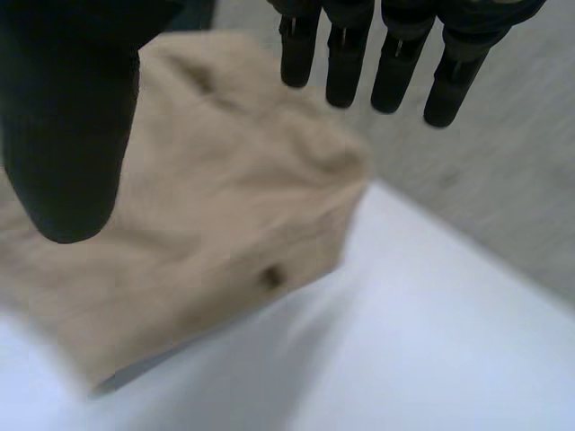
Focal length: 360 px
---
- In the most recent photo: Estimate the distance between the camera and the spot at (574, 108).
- roughly 45cm
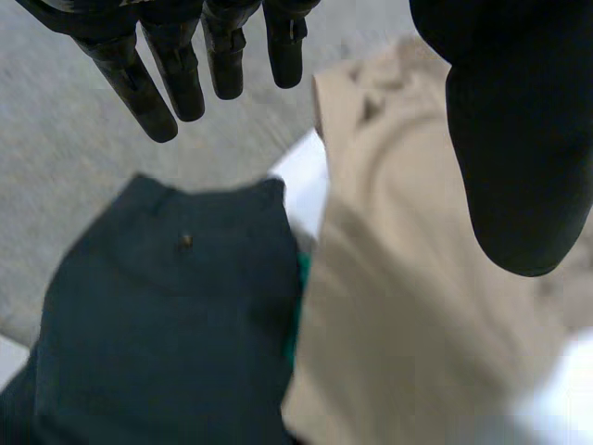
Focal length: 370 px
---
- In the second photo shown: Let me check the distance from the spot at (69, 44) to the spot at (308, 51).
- roughly 38cm
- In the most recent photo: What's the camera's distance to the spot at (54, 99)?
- roughly 53cm
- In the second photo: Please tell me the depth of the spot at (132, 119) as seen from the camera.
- roughly 58cm
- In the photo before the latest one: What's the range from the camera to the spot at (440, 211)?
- roughly 58cm
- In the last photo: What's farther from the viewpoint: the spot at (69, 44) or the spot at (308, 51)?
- the spot at (308, 51)
